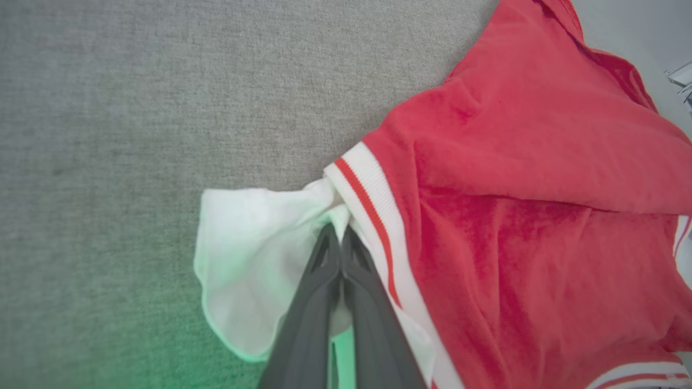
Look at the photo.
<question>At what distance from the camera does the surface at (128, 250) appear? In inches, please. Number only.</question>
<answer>3.5</answer>
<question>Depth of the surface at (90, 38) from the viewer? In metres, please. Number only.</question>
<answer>0.106</answer>
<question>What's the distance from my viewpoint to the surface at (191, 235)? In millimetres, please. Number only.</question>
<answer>94</answer>
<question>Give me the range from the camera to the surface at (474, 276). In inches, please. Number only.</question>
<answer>4.9</answer>
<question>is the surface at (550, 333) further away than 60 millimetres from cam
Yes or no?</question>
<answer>Yes.</answer>
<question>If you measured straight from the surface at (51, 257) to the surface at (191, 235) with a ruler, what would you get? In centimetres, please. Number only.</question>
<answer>4.3</answer>
